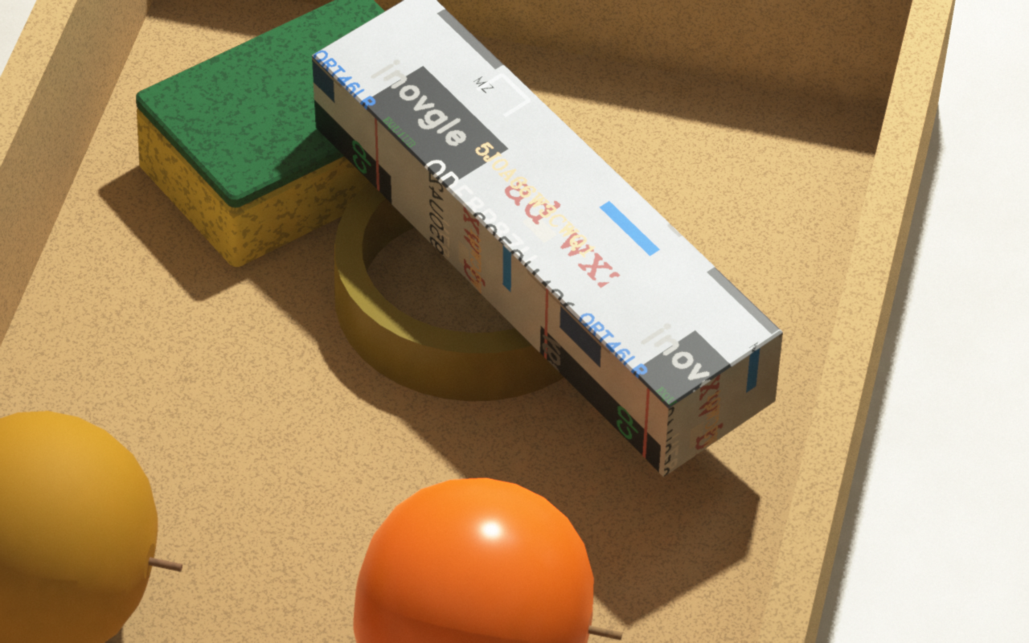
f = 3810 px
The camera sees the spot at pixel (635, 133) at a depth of 1.35 metres.
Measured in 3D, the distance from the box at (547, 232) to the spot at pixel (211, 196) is 0.13 metres.
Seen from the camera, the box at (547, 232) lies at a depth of 1.22 metres.
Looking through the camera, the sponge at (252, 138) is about 1.29 metres away.
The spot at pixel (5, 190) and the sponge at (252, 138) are 0.09 metres apart.
